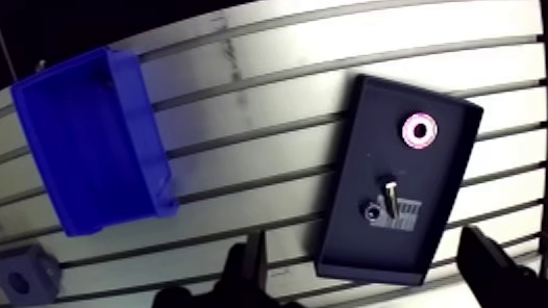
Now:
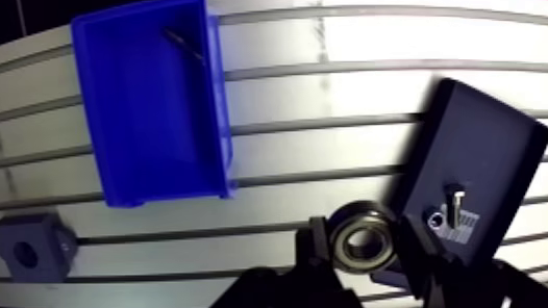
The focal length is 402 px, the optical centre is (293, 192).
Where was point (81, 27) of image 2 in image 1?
[20, 91]
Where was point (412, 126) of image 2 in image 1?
[334, 125]
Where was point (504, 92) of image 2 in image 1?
[429, 77]
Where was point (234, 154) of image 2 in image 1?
[173, 175]
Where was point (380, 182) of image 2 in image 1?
[314, 182]
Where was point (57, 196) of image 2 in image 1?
[37, 228]
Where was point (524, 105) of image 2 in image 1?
[454, 87]
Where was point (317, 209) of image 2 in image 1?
[256, 215]
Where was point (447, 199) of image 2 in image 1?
[382, 190]
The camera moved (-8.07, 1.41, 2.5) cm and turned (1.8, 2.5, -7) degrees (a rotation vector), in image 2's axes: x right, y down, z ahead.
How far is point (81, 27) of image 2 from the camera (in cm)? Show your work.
Same point in image 1: (20, 91)
Lens distortion: too large to triangulate
Depth ≈ 24.3 cm
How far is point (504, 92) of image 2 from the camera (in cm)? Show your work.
Same point in image 1: (429, 77)
Lens distortion: too large to triangulate
Depth ≈ 34.9 cm
